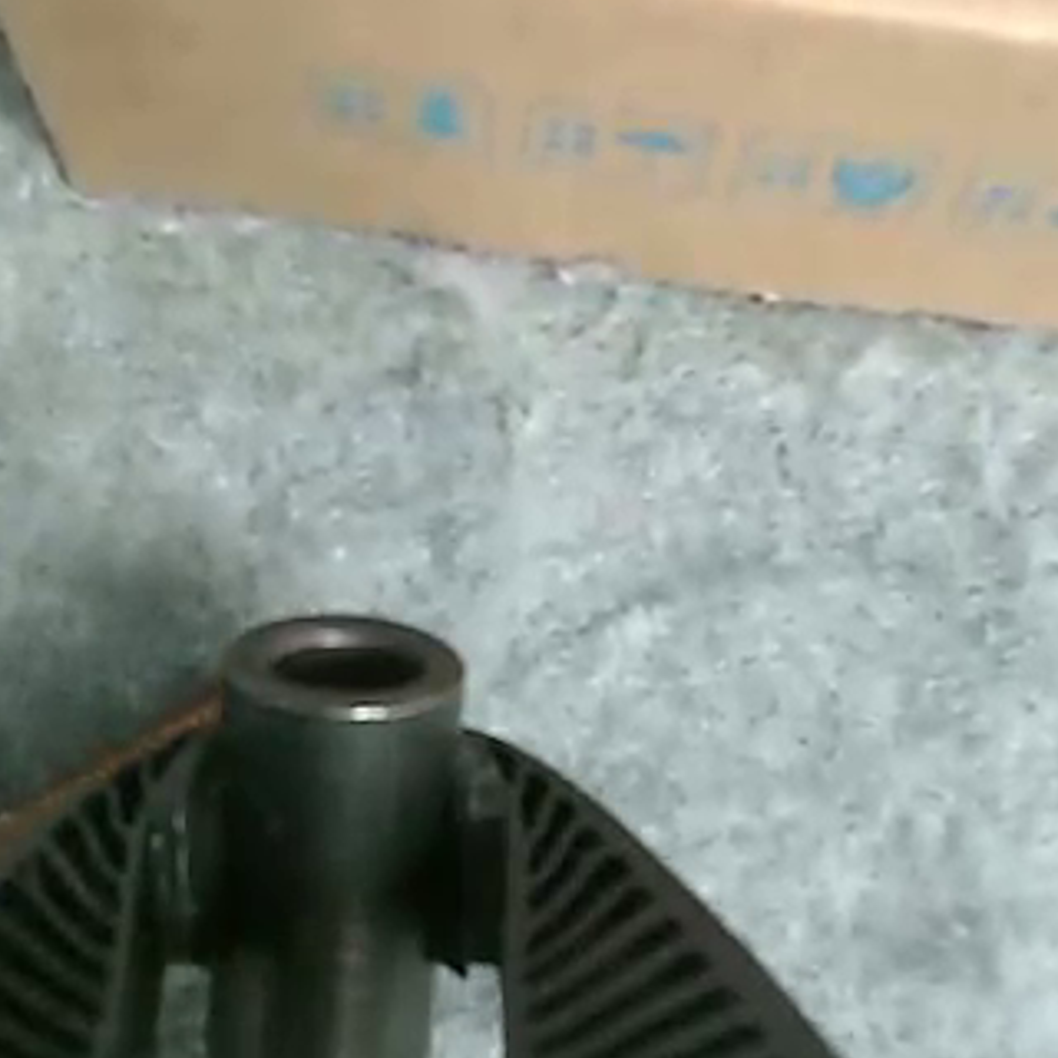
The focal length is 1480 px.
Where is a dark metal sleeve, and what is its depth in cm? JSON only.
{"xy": [335, 745], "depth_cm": 11.1}
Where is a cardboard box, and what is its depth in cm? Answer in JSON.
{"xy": [1056, 74], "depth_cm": 13.2}
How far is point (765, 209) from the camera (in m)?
0.158
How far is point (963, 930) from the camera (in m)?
0.149
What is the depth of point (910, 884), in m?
0.151
